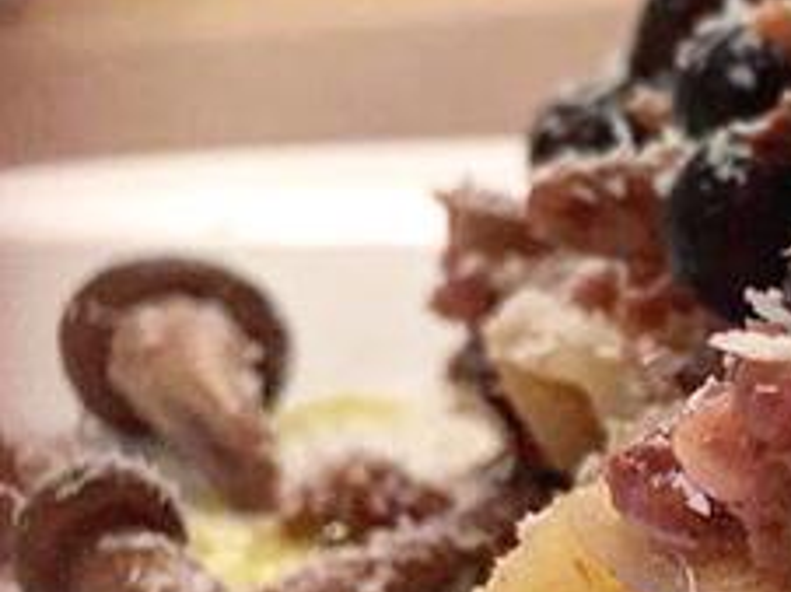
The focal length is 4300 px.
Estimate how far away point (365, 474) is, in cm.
21.5
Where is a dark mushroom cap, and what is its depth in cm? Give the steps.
Location: (148, 288)
Opposite edges: (57, 338), (278, 310)
Span in pixels = √((278 - 57)² + (338 - 310)²) = 223 px
Actual span ≈ 1.2 cm
Distance = focal length × actual span / span in pixels = 4300 × 1.2 / 223 = 23.1 cm
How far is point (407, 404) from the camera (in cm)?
24.4
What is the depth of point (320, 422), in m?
0.240
